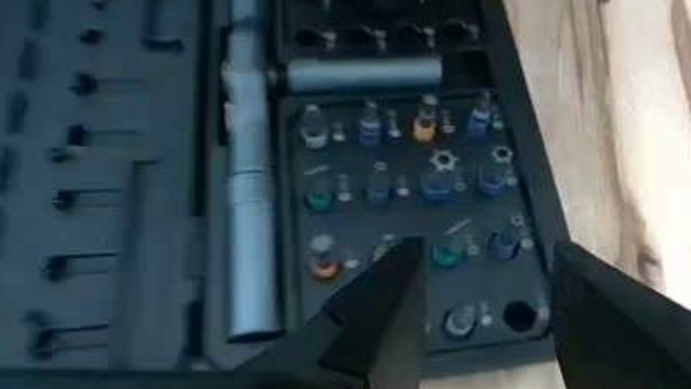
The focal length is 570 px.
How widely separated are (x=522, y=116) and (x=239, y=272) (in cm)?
9.0

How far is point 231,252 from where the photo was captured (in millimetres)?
144

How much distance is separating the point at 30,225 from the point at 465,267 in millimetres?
112

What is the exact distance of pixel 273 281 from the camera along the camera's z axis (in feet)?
0.462

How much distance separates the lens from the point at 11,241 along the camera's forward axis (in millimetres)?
153

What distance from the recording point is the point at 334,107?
0.535 ft

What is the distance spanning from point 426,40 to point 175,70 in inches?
3.00

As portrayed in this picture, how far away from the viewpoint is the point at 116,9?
0.186m

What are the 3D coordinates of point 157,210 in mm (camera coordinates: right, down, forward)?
(-48, 4, 156)

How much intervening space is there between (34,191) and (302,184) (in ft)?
0.231

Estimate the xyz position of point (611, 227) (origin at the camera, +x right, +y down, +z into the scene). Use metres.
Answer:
(0.080, 0.010, 0.162)

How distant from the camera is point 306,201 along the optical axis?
0.494ft

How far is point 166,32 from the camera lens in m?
0.181

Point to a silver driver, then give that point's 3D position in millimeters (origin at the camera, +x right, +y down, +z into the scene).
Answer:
(250,135), at (-25, -16, 155)

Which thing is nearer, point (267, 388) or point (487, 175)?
point (267, 388)

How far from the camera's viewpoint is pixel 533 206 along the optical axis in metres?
0.148

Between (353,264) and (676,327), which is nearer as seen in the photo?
(676,327)

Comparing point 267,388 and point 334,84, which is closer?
point 267,388
